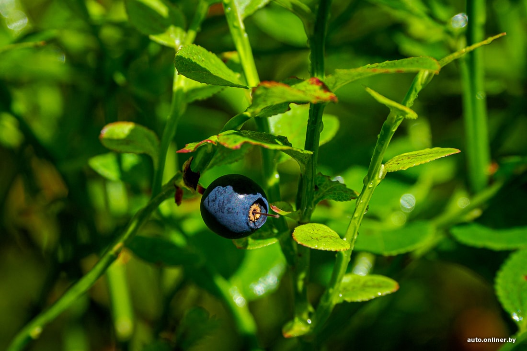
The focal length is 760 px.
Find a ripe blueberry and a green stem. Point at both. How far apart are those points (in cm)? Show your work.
Ripe blueberry: pixel (234, 206), depth ≈ 9.6 cm
Green stem: pixel (364, 201), depth ≈ 9.6 cm
Gap in the image plane ≈ 1.6 cm
Depth gap = 9.6 − 9.6 = 0.0 cm
Straight-line distance = √(gap in the image plane² + depth gap²) = √(1.6² + 0.0²) = 1.6 cm
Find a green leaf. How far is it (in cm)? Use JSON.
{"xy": [253, 140], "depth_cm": 8.7}
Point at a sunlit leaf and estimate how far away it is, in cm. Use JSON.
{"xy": [381, 68], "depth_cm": 8.5}
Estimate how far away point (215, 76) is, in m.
0.093
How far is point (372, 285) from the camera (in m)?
0.111
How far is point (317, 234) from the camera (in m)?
0.094
